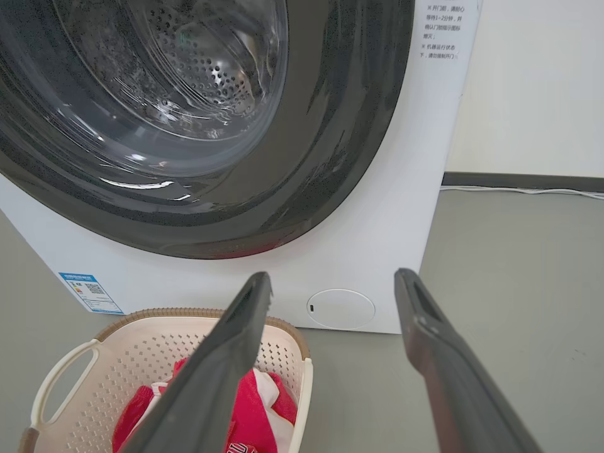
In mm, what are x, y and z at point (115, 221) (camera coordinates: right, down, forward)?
(-228, -5, 400)

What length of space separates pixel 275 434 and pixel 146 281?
0.309 meters

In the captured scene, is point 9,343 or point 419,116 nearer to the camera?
point 419,116

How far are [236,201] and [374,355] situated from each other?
0.356 metres

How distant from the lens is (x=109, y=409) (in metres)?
0.436

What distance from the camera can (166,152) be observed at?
0.382m

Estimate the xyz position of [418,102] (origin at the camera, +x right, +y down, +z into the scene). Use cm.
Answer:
(12.0, -12.8, 32.0)

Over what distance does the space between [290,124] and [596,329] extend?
2.094 ft

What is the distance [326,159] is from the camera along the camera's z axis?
0.325 metres

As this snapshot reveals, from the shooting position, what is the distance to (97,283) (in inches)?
20.77

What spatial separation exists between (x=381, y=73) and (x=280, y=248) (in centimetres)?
27.0

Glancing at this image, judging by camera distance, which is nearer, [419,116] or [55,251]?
[419,116]

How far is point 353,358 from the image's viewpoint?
0.518 metres

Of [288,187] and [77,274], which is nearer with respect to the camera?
[288,187]

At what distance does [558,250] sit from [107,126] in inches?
34.61

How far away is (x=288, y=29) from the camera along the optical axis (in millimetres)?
275

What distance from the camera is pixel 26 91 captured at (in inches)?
14.54

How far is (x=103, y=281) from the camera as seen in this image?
0.524m

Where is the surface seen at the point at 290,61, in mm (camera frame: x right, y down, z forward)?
(-10, -146, 289)

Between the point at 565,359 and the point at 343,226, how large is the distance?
443 millimetres

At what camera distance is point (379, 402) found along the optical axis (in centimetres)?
45.1
